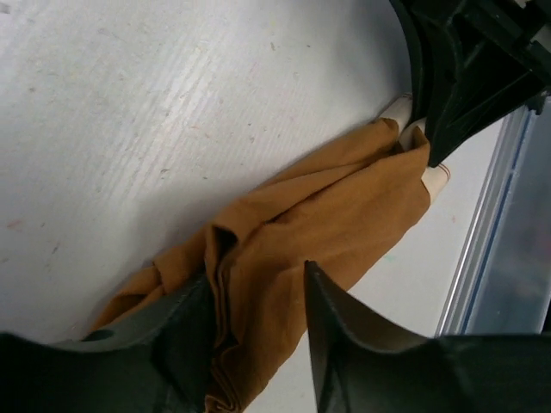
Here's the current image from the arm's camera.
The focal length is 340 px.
* **the orange cloth near (339, 208) horizontal offset from tool tip:** right: 39mm
* **end effector advance needed to reach the orange cloth near (339, 208):** 35mm
